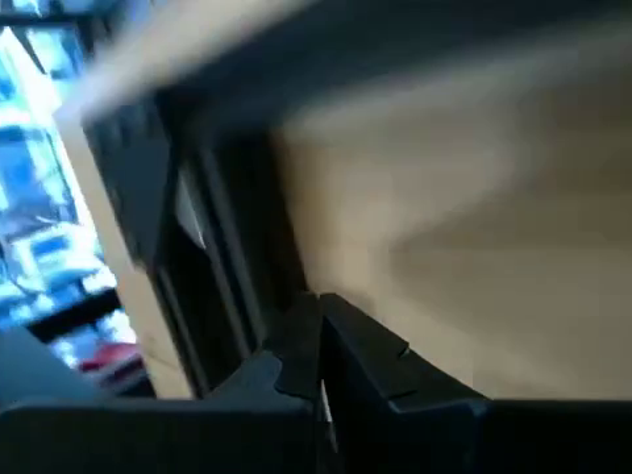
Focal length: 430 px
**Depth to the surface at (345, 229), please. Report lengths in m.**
0.120 meters

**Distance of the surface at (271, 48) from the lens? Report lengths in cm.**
9.1 centimeters

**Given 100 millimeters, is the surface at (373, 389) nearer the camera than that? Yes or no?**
yes

